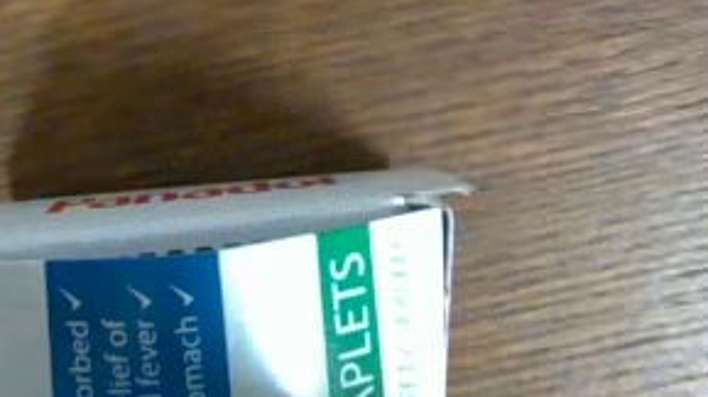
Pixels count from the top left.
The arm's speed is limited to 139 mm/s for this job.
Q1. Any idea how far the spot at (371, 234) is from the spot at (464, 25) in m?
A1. 0.036 meters

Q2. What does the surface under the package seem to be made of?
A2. It seems to be made of wood, or something with a wood-grain finish.

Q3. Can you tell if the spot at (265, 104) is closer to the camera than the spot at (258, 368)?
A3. no

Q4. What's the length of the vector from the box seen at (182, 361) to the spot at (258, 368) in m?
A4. 0.006 meters

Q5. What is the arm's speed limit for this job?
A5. The arm's speed limit is 139 mm/s.

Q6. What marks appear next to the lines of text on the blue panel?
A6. There are white check marks next to the lines of text.

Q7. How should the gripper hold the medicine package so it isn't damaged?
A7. Grip it gently by its sides, because squeezing too hard could crush it.

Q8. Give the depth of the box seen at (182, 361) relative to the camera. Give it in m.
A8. 0.064 meters

